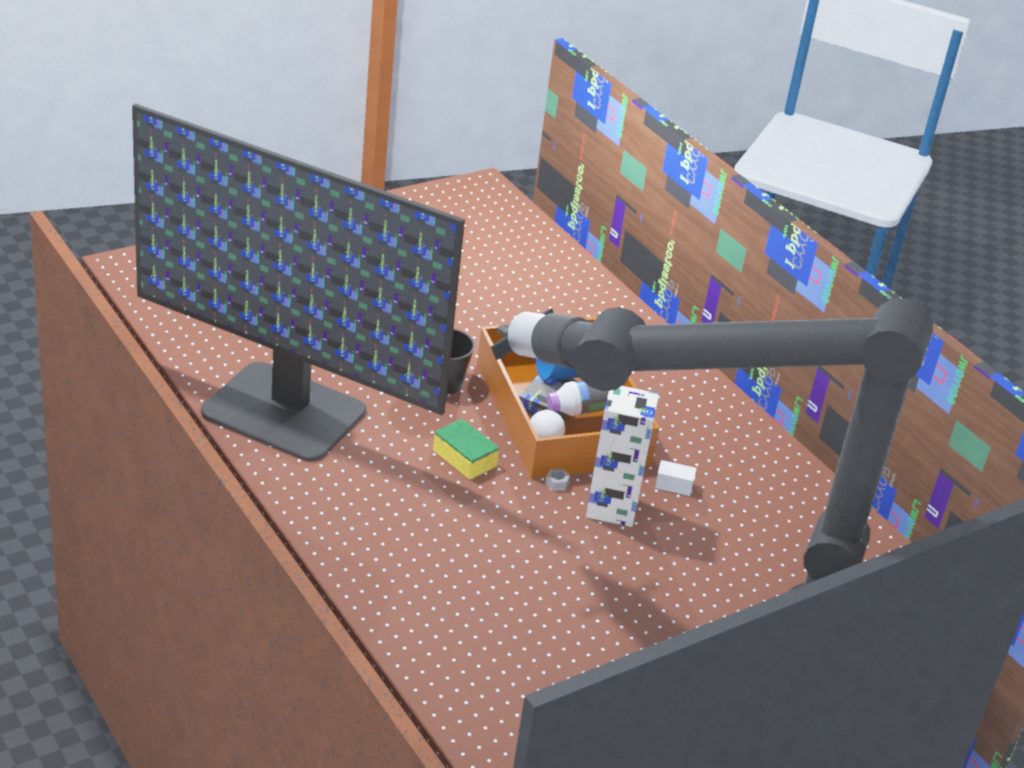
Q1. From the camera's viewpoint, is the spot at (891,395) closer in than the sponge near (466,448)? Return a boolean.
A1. true

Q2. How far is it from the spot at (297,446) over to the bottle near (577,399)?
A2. 44 centimeters

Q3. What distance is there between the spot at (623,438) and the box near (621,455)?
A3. 3 centimeters

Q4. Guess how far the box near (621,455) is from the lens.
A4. 249 centimeters

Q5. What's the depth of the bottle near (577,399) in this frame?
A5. 269 centimeters

